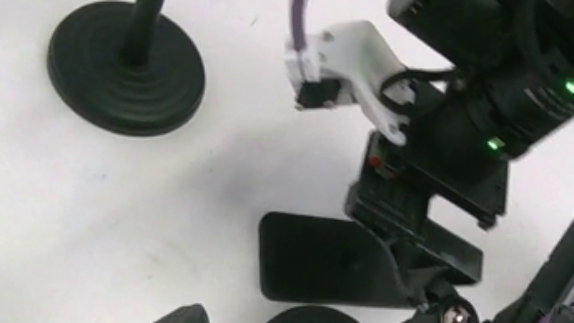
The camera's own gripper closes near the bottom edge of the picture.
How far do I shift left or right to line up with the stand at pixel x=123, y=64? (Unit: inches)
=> Left by 7.5 inches.
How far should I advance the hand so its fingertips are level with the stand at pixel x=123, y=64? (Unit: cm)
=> Around 32.1 centimetres.
